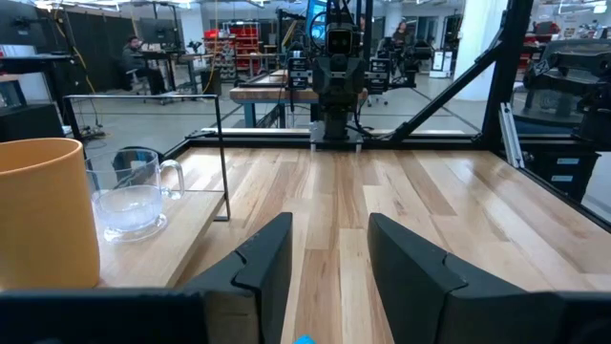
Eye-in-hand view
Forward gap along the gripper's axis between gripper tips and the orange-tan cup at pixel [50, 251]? Roughly 9.0 centimetres.
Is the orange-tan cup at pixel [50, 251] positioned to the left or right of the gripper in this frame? Confirmed: left.
